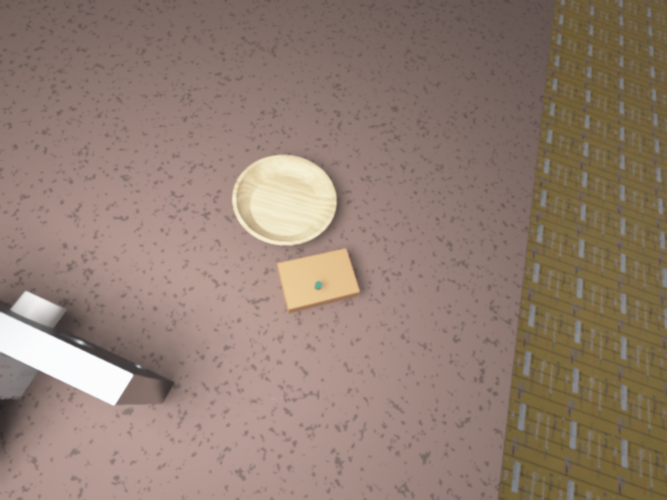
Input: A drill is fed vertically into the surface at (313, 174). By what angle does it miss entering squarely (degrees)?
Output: 49
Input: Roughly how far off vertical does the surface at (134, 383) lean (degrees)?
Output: 0
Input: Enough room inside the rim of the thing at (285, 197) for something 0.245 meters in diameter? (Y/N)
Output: N
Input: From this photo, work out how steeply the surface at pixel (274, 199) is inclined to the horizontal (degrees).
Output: 0
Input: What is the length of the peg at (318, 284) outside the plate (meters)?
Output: 0.010
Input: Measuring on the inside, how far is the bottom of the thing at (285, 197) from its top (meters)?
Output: 0.018
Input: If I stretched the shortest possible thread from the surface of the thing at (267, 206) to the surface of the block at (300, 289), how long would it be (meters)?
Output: 0.018
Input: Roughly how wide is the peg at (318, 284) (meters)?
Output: 0.009
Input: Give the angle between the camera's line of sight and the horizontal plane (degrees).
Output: 66
